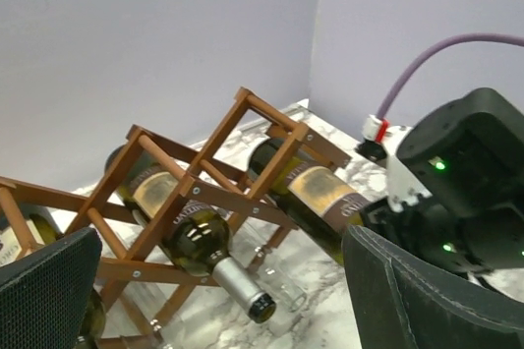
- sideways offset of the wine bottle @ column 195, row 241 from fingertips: Left by 3.9 centimetres
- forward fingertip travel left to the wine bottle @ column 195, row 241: 15.8 centimetres
